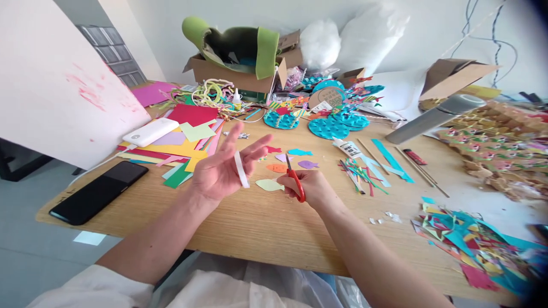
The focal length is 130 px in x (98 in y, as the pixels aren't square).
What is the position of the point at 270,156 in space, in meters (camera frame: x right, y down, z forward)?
(-0.011, 0.012, 0.408)

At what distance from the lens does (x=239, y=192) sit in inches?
12.36

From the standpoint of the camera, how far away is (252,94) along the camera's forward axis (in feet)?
2.12

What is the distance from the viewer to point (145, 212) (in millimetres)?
229

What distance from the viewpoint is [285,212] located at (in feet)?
0.99

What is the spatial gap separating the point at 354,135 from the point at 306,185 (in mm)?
439

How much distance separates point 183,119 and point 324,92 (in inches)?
23.74

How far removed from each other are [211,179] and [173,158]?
236 millimetres

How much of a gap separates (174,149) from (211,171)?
26.3 centimetres

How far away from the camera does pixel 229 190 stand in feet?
0.63

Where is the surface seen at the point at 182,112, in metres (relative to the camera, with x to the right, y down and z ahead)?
(-0.340, -0.206, 0.447)

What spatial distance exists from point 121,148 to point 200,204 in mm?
353

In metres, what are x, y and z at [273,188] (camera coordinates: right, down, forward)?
(-0.003, 0.113, 0.339)

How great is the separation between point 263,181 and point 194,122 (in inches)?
14.09

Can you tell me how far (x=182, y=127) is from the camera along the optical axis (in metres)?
0.41

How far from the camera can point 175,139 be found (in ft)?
1.20

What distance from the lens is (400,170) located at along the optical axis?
48.3 centimetres

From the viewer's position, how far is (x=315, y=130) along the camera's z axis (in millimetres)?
537
